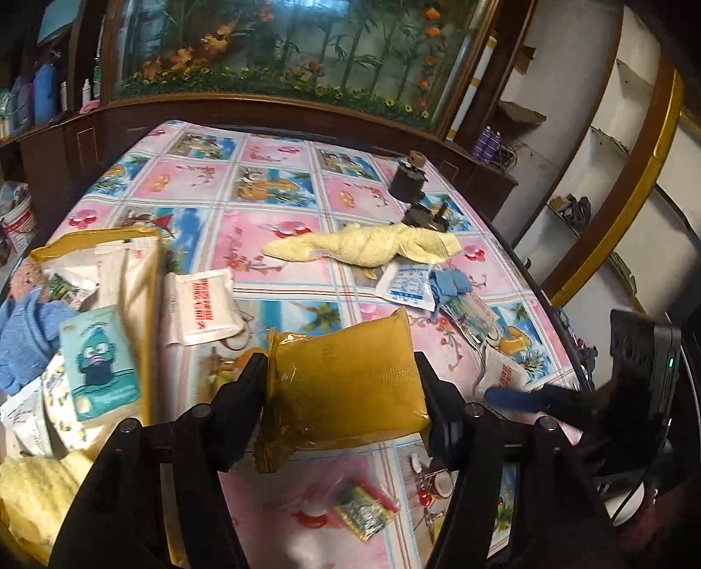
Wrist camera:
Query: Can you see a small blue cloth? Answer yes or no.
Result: Yes.
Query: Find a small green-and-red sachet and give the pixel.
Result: (363, 512)
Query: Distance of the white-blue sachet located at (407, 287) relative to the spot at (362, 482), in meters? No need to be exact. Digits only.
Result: 0.20
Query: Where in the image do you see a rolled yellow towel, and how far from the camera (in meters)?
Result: (363, 247), 0.29 m
